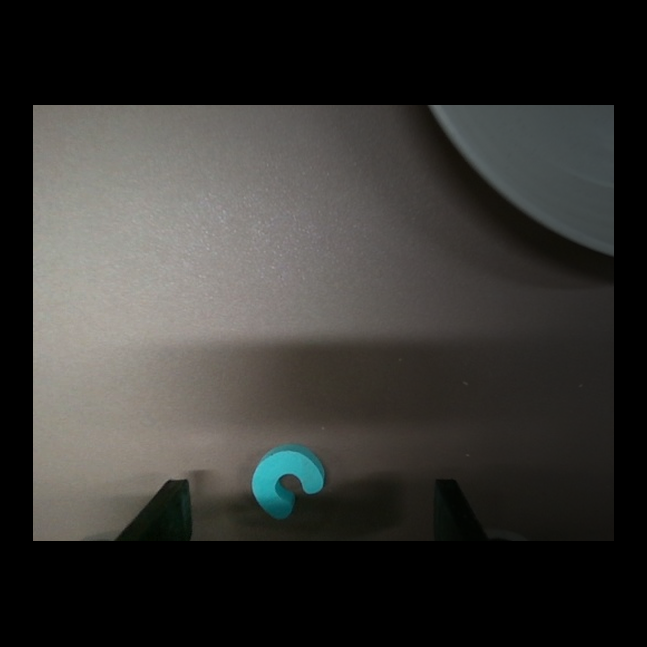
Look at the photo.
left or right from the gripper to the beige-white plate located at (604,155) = right
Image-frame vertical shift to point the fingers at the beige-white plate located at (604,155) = up
